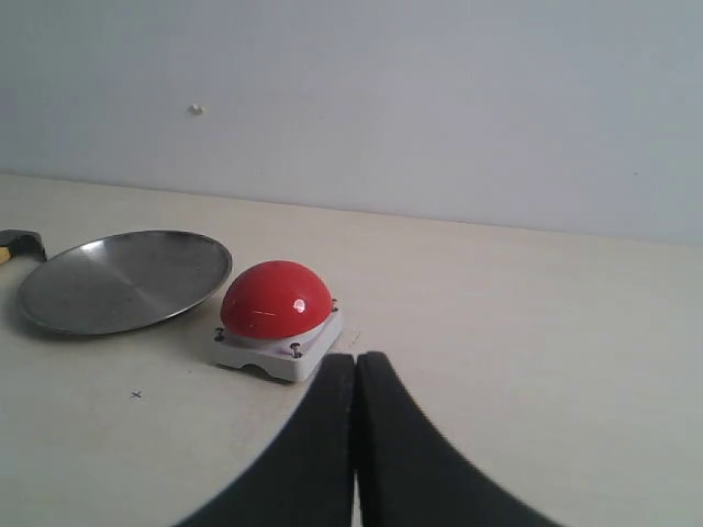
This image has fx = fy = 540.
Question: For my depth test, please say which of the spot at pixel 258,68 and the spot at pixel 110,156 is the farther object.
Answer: the spot at pixel 110,156

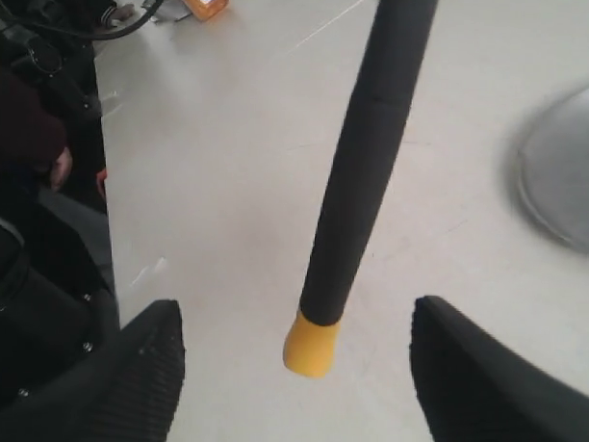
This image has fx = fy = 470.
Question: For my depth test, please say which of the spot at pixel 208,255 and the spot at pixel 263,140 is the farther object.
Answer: the spot at pixel 263,140

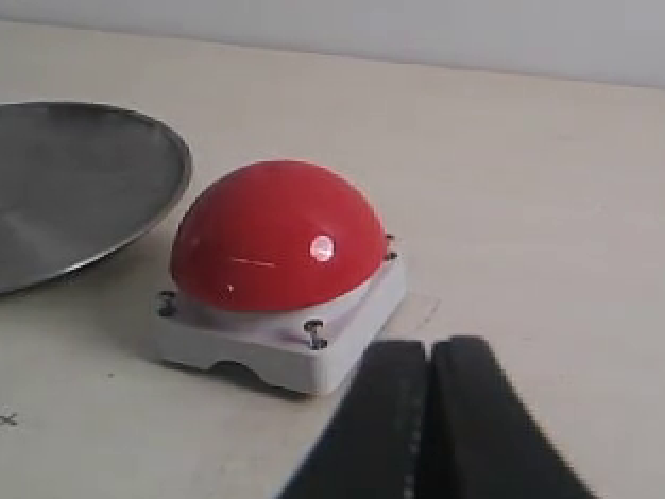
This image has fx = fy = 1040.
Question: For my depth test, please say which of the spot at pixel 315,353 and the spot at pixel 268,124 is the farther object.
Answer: the spot at pixel 268,124

